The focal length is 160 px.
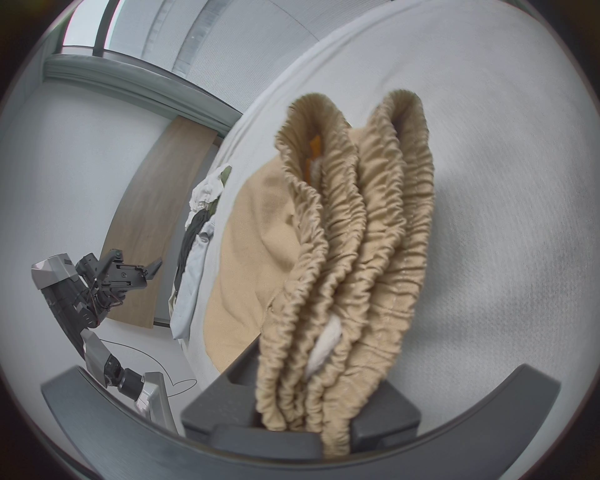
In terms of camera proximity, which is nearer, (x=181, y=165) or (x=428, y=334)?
(x=428, y=334)

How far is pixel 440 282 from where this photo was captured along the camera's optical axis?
0.206ft

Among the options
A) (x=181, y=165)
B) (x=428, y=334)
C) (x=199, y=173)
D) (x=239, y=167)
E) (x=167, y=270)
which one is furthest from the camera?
(x=199, y=173)

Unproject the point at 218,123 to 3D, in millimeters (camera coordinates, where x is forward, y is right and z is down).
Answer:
(1044, -650, -943)

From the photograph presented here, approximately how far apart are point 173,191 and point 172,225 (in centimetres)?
23.2

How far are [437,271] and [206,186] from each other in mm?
655

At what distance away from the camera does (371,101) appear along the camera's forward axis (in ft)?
0.41

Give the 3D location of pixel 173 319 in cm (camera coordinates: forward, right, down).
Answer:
(40.0, -39.6, 24.9)

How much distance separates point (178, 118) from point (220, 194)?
119.1cm

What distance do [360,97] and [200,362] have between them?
52.1 centimetres

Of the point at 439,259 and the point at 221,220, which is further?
the point at 221,220

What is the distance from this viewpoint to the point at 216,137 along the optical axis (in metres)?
1.16

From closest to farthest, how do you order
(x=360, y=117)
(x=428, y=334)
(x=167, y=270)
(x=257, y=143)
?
(x=428, y=334) < (x=360, y=117) < (x=257, y=143) < (x=167, y=270)

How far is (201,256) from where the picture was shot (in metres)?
0.41

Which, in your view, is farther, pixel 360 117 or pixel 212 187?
pixel 212 187

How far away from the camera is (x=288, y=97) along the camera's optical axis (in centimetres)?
32.2

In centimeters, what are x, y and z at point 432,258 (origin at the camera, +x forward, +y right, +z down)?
(6.9, 6.9, 0.9)

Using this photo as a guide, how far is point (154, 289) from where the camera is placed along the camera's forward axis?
70.4 centimetres

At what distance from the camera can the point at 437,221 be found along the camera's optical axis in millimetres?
70

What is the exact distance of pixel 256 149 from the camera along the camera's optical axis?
0.35 meters

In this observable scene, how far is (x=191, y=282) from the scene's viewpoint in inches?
16.30

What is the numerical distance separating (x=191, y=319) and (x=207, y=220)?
302 millimetres

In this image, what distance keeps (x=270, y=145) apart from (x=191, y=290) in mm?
433
